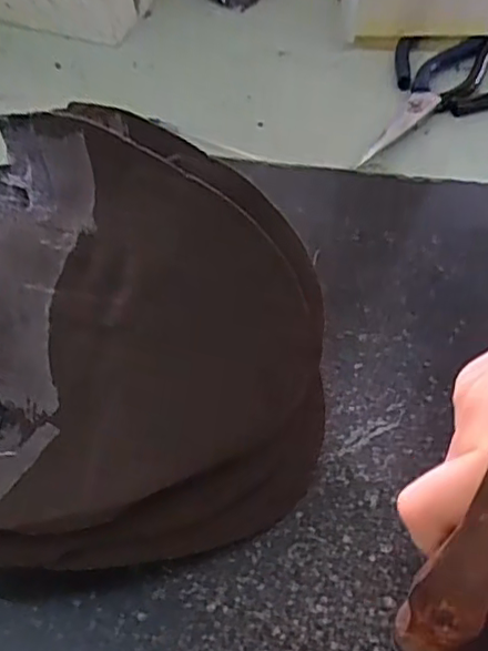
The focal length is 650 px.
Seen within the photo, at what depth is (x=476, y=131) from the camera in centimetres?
49.7

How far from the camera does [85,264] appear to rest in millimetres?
292

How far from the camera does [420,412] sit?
309mm

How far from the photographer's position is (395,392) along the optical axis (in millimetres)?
317

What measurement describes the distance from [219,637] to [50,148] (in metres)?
0.229

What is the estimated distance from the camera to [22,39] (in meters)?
0.583

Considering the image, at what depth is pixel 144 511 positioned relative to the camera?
0.244 m

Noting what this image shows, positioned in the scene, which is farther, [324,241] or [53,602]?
[324,241]

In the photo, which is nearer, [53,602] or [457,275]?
[53,602]

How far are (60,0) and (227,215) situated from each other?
0.343 m

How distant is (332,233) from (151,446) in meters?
0.189

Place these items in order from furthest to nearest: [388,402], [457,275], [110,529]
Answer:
[457,275], [388,402], [110,529]

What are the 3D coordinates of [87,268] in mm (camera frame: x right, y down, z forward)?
(-67, -21, 290)

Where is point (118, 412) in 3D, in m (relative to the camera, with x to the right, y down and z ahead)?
(-0.050, 0.036, 0.259)

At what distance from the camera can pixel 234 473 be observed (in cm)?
26.0

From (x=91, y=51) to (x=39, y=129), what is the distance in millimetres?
275

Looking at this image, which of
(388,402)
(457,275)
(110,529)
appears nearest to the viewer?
(110,529)

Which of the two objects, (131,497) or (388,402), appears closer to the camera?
(131,497)

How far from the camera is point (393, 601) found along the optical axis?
24.7 cm

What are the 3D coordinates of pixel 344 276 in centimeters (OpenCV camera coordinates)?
(5.4, -2.2, 36.8)

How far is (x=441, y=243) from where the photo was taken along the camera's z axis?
15.00 inches

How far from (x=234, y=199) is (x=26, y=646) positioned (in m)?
0.212

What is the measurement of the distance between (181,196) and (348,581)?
18.4 centimetres
